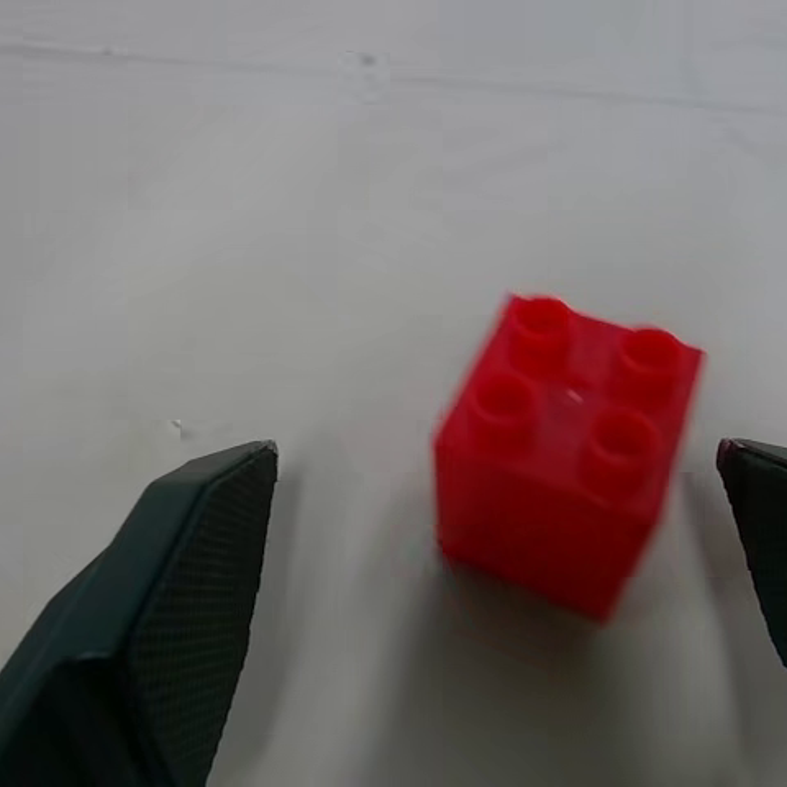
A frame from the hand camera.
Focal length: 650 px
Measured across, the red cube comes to 30 millimetres.
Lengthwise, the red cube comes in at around 43 millimetres.
